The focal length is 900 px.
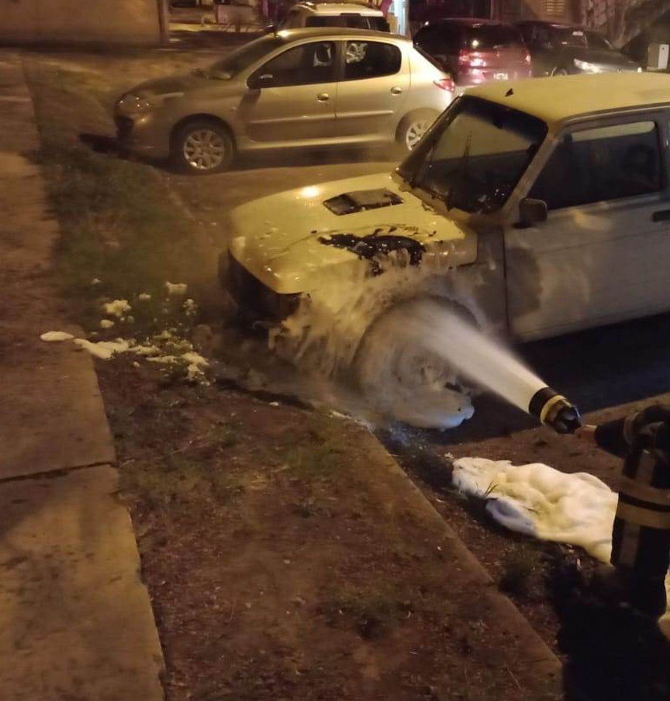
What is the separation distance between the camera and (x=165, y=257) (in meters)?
7.28

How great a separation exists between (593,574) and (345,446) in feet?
4.45

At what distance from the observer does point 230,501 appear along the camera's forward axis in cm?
400

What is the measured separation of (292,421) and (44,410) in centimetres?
129

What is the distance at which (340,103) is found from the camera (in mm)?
10989

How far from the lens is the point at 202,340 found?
18.8 ft

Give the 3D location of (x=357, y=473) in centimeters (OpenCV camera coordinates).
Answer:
(10, 58, 429)

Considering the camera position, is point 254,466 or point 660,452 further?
point 254,466

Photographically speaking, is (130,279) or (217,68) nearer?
(130,279)

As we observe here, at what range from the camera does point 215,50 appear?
25.2 metres

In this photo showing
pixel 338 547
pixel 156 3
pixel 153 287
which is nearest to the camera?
pixel 338 547

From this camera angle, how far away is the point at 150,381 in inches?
203

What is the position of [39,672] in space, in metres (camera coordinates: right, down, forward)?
(-0.98, 1.06, 3.01)

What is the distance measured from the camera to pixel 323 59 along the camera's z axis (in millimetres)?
10859

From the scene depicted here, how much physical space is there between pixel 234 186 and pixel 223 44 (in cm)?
1915

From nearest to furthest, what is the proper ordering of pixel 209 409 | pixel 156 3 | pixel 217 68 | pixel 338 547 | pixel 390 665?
1. pixel 390 665
2. pixel 338 547
3. pixel 209 409
4. pixel 217 68
5. pixel 156 3

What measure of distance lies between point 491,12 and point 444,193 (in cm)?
3030

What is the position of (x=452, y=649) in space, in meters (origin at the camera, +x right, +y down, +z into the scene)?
(0.41, 1.05, 3.20)

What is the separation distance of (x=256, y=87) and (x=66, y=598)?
823 cm

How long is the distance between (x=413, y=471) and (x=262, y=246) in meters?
1.61

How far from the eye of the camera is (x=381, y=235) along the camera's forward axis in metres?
5.07

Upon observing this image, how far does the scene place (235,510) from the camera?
394cm

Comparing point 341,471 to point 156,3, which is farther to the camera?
point 156,3
